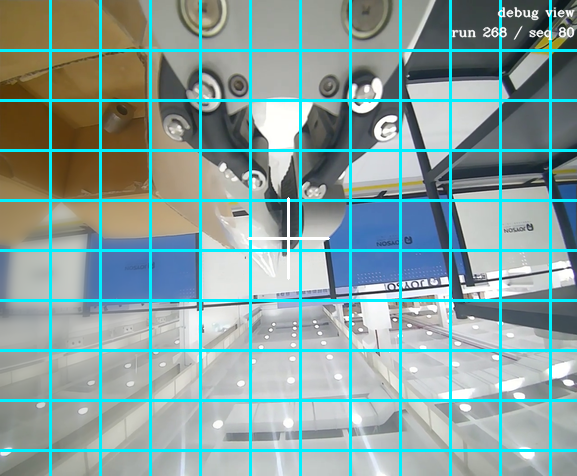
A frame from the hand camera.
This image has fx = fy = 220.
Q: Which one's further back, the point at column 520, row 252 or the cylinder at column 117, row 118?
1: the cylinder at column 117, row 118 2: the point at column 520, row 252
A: 2
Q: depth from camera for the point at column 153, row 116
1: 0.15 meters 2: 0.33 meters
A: 1
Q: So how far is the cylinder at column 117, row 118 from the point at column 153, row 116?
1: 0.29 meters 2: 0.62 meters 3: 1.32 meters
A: 1
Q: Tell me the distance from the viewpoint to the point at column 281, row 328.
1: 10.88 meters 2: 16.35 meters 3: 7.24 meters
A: 3
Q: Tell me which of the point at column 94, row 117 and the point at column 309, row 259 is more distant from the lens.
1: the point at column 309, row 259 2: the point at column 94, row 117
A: 1
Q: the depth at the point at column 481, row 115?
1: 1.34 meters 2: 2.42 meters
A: 1
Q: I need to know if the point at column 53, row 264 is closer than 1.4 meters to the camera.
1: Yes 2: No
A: 2
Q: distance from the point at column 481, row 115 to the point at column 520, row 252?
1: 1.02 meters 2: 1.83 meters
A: 2
